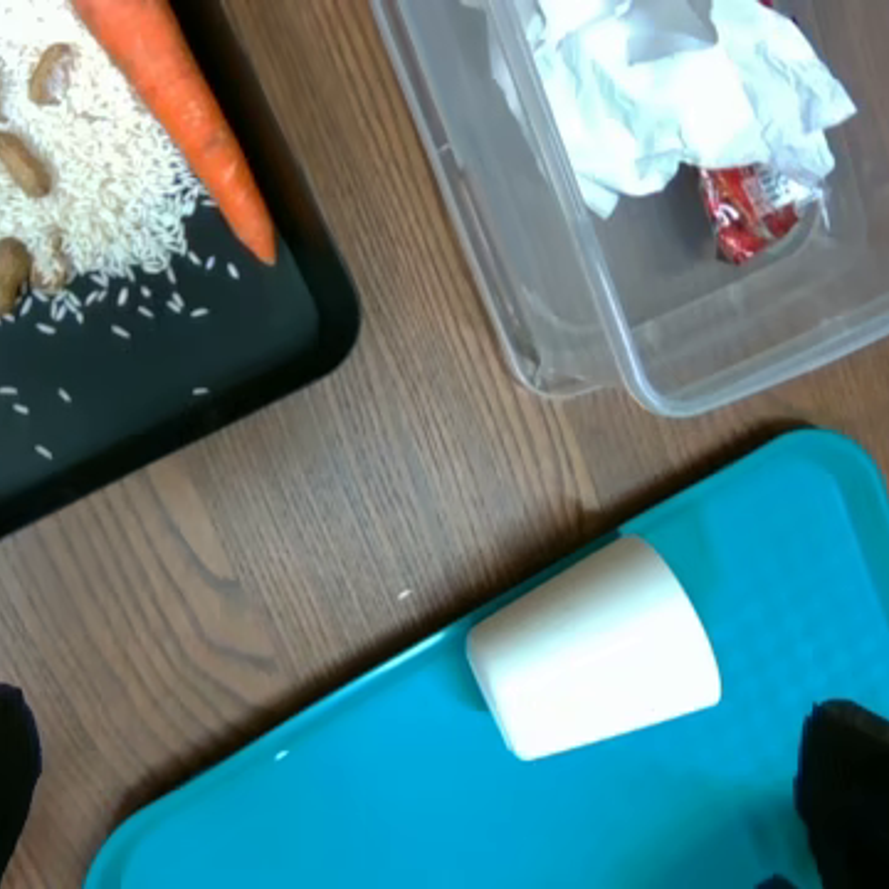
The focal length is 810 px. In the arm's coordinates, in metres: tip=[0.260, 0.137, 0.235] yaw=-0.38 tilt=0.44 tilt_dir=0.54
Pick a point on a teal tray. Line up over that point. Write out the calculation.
Teal tray: pixel (381, 793)
Spot straight below the gripper: (250, 465)
Error right in the picture ≈ 0.056 m
Error up in the picture ≈ -0.150 m
Picture right, in the arm's axes = (cos(yaw), sin(yaw)) = (cos(-0.38), sin(-0.38)) = (0.929, -0.371)
Picture up, in the arm's axes = (-sin(yaw), cos(yaw)) = (0.371, 0.929)
Move = error right · picture right + error up · picture up = 0.056 · (0.929, -0.371) + (-0.150) · (0.371, 0.929) = (-0.004, -0.160) m
Goal = tip + move = (0.260, 0.137) + (-0.004, -0.160) = (0.256, -0.023) m
Distance to move = √((-0.004)² + (-0.160)²) = 0.160 m
Lined up to begin with (within 0.02 m)? 0.160 ≥ 0.02, so no
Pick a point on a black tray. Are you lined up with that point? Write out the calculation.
Black tray: pixel (166, 383)
Spot straight below the gripper: (250, 465)
Error right in the picture ≈ -0.033 m
Error up in the picture ≈ 0.033 m
Picture right, in the arm's axes = (cos(yaw), sin(yaw)) = (cos(-0.38), sin(-0.38)) = (0.929, -0.371)
Picture up, in the arm's axes = (-sin(yaw), cos(yaw)) = (0.371, 0.929)
Move = error right · picture right + error up · picture up = -0.033 · (0.929, -0.371) + 0.033 · (0.371, 0.929) = (-0.018, 0.043) m
Goal = tip + move = (0.260, 0.137) + (-0.018, 0.043) = (0.242, 0.180) m
Distance to move = √((-0.018)² + 0.043²) = 0.047 m
Lined up (within 0.02 m)? 0.047 ≥ 0.02, so no
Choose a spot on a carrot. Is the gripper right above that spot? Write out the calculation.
Carrot: pixel (161, 48)
Spot straight below the gripper: (250, 465)
Error right in the picture ≈ -0.032 m
Error up in the picture ≈ 0.150 m
Picture right, in the arm's axes = (cos(yaw), sin(yaw)) = (cos(-0.38), sin(-0.38)) = (0.929, -0.371)
Picture up, in the arm's axes = (-sin(yaw), cos(yaw)) = (0.371, 0.929)
Move = error right · picture right + error up · picture up = -0.032 · (0.929, -0.371) + 0.150 · (0.371, 0.929) = (0.026, 0.151) m
Goal = tip + move = (0.260, 0.137) + (0.026, 0.151) = (0.286, 0.288) m
Distance to move = √(0.026² + 0.151²) = 0.153 m
Lined up (within 0.02 m)? 0.153 ≥ 0.02, so no
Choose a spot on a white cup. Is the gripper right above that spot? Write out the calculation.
White cup: pixel (591, 655)
Spot straight below the gripper: (250, 465)
Error right in the picture ≈ 0.128 m
Error up in the picture ≈ -0.072 m
Picture right, in the arm's axes = (cos(yaw), sin(yaw)) = (cos(-0.38), sin(-0.38)) = (0.929, -0.371)
Picture up, in the arm's axes = (-sin(yaw), cos(yaw)) = (0.371, 0.929)
Move = error right · picture right + error up · picture up = 0.128 · (0.929, -0.371) + (-0.072) · (0.371, 0.929) = (0.092, -0.114) m
Goal = tip + move = (0.260, 0.137) + (0.092, -0.114) = (0.352, 0.023) m
Distance to move = √(0.092² + (-0.114)²) = 0.146 m
Lined up (within 0.02 m)? 0.146 ≥ 0.02, so no
